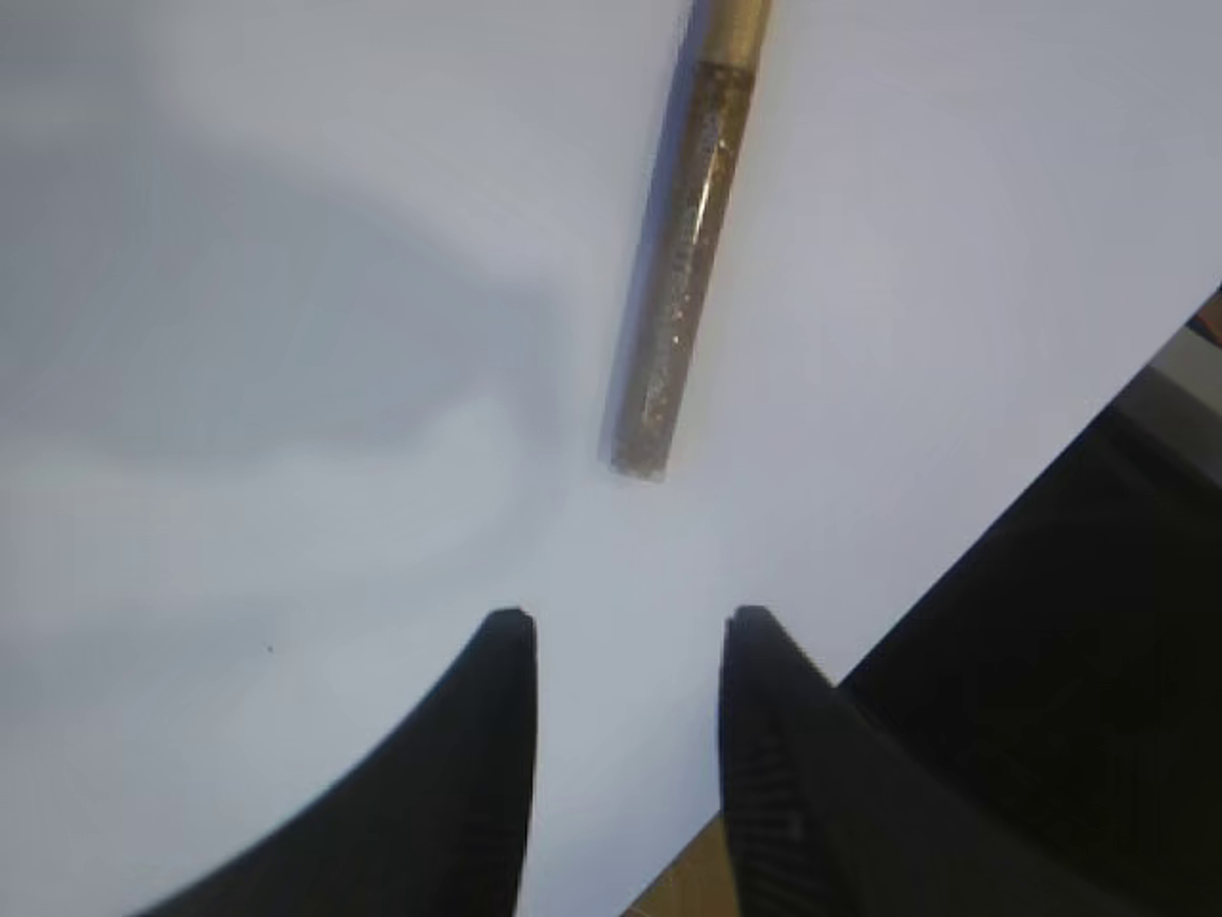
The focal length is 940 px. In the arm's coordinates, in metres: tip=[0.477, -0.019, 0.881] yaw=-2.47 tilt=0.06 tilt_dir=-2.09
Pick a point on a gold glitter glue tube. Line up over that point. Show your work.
Gold glitter glue tube: pixel (728, 65)
Where the gripper would land: (598, 393)
Error right in the image: about 0.026 m
Error up in the image: about 0.075 m
Image right, in the arm's axes = (cos(yaw), sin(yaw)) = (cos(-2.47), sin(-2.47)) = (-0.783, -0.622)
Image up, in the arm's axes = (-sin(yaw), cos(yaw)) = (0.622, -0.783)
Move = error right * image right + error up * image up = 0.026 * (-0.783, -0.622) + 0.075 * (0.622, -0.783) = (0.026, -0.075) m
New position = tip + move = (0.477, -0.019) + (0.026, -0.075) = (0.503, -0.094) m
Distance to move = sqrt(0.026^2 + (-0.075)^2) = 0.079 m
Already lined up (within 0.02 m)? 0.079 >= 0.02, so no
